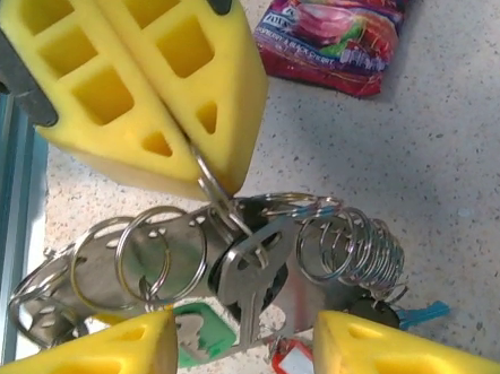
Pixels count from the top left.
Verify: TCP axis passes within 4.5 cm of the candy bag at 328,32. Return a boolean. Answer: false
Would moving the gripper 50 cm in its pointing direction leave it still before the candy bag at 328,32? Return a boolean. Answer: false
